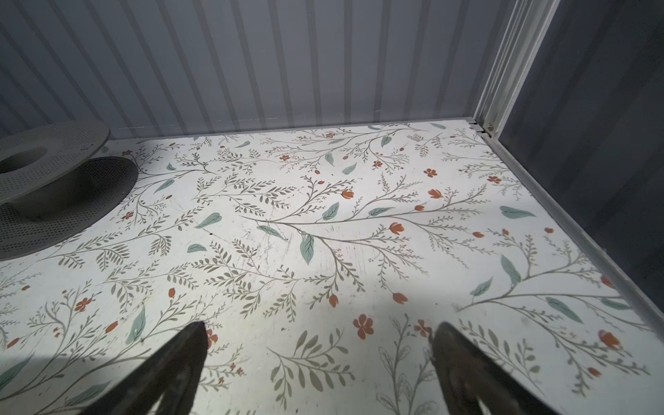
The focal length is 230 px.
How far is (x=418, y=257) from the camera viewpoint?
8.93 inches

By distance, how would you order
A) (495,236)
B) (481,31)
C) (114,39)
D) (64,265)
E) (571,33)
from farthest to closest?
1. (114,39)
2. (481,31)
3. (571,33)
4. (64,265)
5. (495,236)

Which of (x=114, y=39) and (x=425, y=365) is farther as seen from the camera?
(x=114, y=39)

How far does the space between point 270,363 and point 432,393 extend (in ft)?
0.378

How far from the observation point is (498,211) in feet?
0.846

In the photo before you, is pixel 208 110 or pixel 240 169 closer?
pixel 240 169

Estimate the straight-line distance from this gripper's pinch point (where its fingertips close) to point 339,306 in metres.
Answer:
0.113

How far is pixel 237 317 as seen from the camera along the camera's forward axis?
7.96 inches

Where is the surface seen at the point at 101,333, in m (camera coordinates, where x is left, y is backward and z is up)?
(0.190, -0.202, -0.107)

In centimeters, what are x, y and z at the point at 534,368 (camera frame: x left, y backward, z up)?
(-14.8, -16.0, -10.7)

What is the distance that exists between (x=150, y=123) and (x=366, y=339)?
21.68 inches

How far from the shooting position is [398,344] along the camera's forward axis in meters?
0.177

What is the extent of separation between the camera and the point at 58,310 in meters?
0.220

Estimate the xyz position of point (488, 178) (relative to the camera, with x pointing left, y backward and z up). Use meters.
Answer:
(-0.214, -0.296, 0.029)

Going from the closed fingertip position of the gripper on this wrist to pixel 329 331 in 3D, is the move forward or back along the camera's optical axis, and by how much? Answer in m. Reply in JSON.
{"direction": "forward", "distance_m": 0.093}

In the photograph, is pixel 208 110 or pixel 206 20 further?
pixel 208 110

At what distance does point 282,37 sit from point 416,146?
26.8cm

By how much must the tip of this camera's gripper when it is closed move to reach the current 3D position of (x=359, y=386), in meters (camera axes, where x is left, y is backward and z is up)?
(-0.029, -0.068, -0.070)

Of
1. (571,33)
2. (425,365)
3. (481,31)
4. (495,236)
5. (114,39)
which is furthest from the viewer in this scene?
(114,39)

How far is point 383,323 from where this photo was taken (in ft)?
0.619

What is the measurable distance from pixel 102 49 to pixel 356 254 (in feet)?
1.729

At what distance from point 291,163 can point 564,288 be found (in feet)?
1.048

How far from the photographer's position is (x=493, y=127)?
41.9cm

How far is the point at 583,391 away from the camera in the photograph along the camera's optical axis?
15.0 cm

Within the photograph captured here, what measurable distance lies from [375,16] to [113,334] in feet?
1.570

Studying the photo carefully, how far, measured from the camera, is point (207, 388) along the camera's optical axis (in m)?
0.168

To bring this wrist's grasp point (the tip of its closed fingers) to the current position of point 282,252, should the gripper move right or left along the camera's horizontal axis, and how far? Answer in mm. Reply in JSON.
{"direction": "left", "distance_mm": 38}
